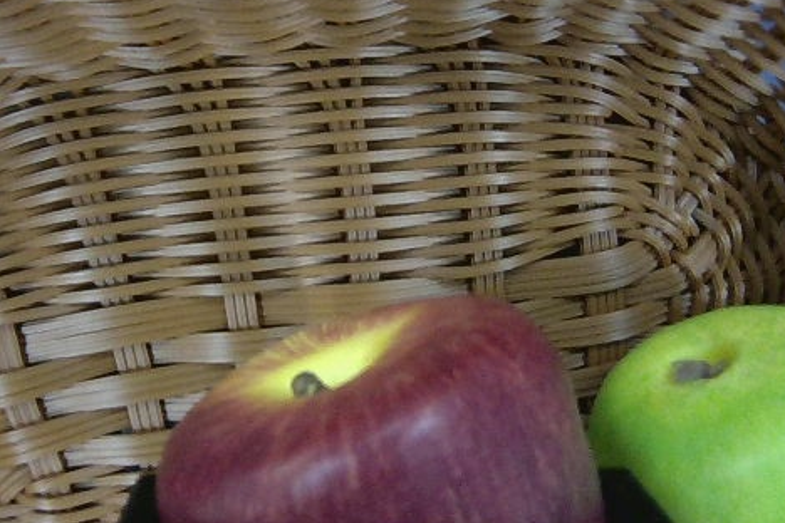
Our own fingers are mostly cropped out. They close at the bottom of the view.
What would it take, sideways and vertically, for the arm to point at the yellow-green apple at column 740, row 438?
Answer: right 3 in; up 0 in
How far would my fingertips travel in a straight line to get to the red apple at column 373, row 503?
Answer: ~2 in
